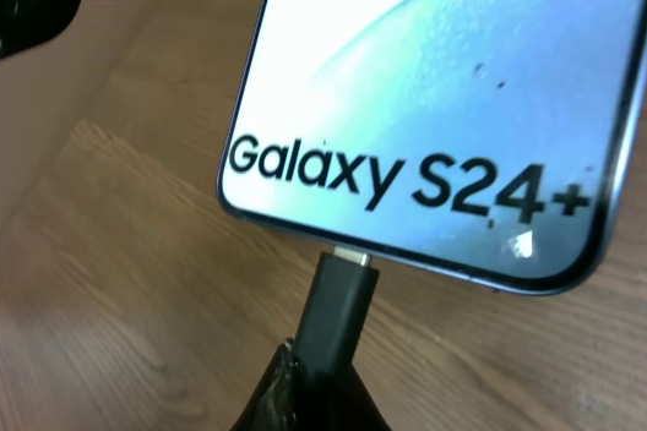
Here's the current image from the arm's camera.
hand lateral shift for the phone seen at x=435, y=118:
right 19 mm
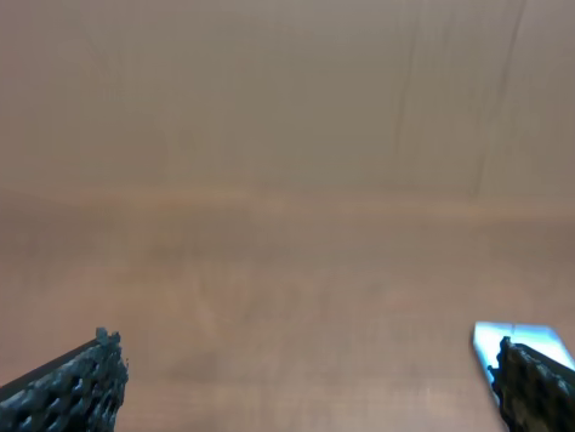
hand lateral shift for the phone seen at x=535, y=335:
right 201 mm
